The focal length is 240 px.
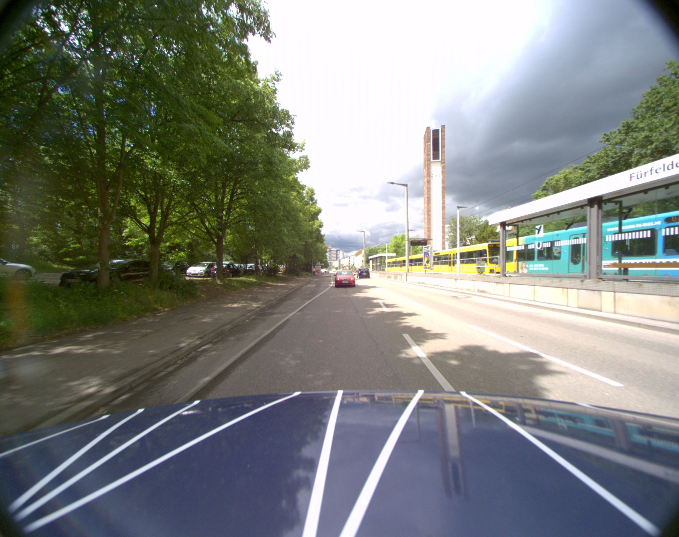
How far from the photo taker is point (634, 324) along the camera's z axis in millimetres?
5619

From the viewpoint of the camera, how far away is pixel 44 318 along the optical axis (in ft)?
17.7

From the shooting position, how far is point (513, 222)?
31.8ft

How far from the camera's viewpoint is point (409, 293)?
567 inches

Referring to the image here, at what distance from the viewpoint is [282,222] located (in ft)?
54.4

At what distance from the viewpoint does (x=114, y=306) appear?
7433 mm

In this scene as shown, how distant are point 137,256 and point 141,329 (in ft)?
123

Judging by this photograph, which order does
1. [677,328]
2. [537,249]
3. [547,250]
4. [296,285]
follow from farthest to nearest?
[296,285]
[537,249]
[547,250]
[677,328]

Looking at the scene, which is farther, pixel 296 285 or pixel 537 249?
pixel 296 285

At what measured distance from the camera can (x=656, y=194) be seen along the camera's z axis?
542cm

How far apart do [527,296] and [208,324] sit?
11.0 meters

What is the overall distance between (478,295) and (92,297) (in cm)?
1486

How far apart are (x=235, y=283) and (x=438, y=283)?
538 inches

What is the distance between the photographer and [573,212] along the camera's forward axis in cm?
726

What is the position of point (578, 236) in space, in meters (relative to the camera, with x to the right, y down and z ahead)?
(12.23, -1.79, 12.29)

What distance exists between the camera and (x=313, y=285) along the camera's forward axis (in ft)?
79.9

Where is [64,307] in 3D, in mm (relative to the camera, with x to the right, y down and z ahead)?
(-7183, 937, 6184)

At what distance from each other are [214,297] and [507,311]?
1277 cm

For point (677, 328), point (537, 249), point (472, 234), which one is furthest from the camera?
point (472, 234)

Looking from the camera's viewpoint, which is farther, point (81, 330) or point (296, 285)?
point (296, 285)

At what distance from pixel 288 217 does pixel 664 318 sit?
16.2 m

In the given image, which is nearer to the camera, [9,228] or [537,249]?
[9,228]

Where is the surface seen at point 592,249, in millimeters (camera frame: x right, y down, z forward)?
(7096, -600, 6719)
